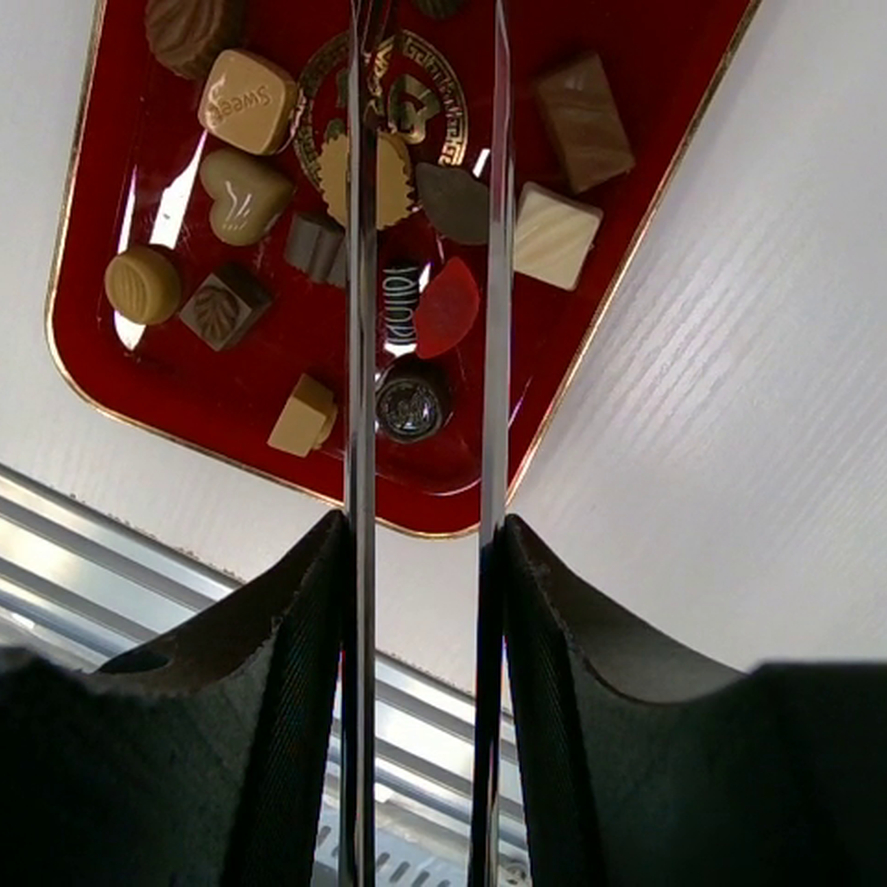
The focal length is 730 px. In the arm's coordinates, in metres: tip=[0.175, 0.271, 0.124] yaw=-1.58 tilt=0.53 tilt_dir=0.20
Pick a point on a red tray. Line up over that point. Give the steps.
Red tray: at (209, 401)
Spot straight below the gripper: (466, 385)
Offset right in the picture ≈ -0.092 m
Offset up in the picture ≈ -0.009 m
Picture right, in the arm's axes = (cos(yaw), sin(yaw)) = (cos(-1.58), sin(-1.58)) = (-0.009, -1.000)
Picture up, in the arm's axes = (-sin(yaw), cos(yaw)) = (1.000, -0.009)
Move = offset right * picture right + offset up * picture up = -0.092 * (-0.009, -1.000) + (-0.009) * (1.000, -0.009) = (-0.008, 0.092) m
Goal = tip + move = (0.175, 0.271) + (-0.008, 0.092) = (0.167, 0.363) m
Length of the move = sqrt((-0.008)^2 + 0.092^2) = 0.092 m
Lined up already (within 0.02 m)? 0.092 >= 0.02, so no
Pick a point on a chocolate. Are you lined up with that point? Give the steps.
Chocolate: at (575, 100)
Spot straight below the gripper: (466, 385)
Offset right in the picture ≈ 0.030 m
Offset up in the picture ≈ 0.087 m
Picture right, in the arm's axes = (cos(yaw), sin(yaw)) = (cos(-1.58), sin(-1.58)) = (-0.009, -1.000)
Picture up, in the arm's axes = (-sin(yaw), cos(yaw)) = (1.000, -0.009)
Move = offset right * picture right + offset up * picture up = 0.030 * (-0.009, -1.000) + 0.087 * (1.000, -0.009) = (0.087, -0.031) m
Goal = tip + move = (0.175, 0.271) + (0.087, -0.031) = (0.262, 0.240) m
Length of the move = sqrt(0.087^2 + (-0.031)^2) = 0.092 m
Lined up (within 0.02 m)? 0.092 >= 0.02, so no
